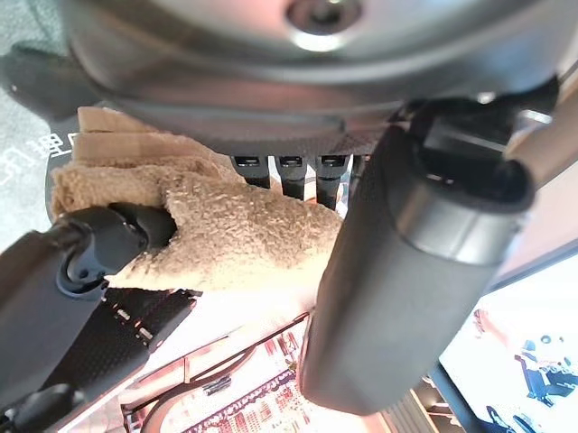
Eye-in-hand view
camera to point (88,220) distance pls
12 centimeters.
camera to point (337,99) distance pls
6 centimeters.
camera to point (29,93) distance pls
44 centimeters.
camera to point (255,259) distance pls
12 centimeters.
